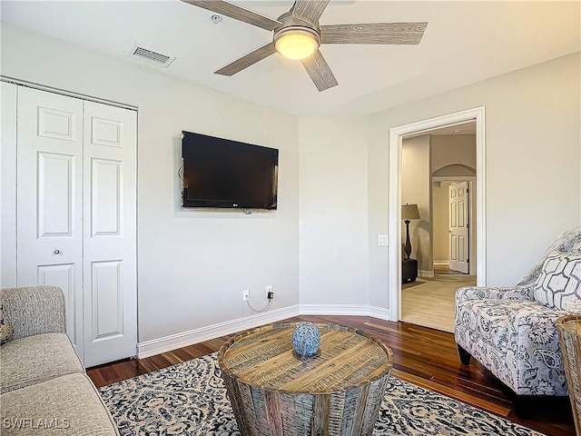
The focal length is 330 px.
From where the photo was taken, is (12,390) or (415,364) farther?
(415,364)

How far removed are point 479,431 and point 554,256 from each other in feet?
4.33

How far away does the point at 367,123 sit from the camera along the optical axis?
4.07m

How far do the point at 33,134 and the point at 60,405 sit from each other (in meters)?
2.01

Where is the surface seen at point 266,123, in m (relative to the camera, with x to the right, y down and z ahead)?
(-0.28, -1.10, 3.77)

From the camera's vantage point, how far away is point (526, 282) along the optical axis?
2.57 m

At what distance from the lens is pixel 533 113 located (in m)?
2.82

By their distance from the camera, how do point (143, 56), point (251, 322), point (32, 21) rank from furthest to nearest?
1. point (251, 322)
2. point (143, 56)
3. point (32, 21)

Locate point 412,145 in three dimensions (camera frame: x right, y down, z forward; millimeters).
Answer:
(2549, -1507, 6785)

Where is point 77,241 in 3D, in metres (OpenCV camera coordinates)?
(-1.64, 0.18, 2.50)

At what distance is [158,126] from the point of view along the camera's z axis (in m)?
2.91

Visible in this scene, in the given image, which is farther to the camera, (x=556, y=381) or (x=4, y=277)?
(x=4, y=277)

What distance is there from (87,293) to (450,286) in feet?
18.1

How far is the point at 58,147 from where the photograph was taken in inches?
95.3

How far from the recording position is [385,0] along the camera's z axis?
1.97 metres

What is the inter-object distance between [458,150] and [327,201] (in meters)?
4.23

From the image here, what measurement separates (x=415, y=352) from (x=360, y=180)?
6.80ft

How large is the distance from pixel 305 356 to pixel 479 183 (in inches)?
99.9

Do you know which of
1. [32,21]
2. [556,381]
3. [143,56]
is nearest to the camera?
[556,381]

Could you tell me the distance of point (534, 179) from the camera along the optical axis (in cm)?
281

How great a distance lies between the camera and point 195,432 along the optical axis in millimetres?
1759

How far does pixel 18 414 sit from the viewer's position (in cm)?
106

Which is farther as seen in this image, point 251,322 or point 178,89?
point 251,322
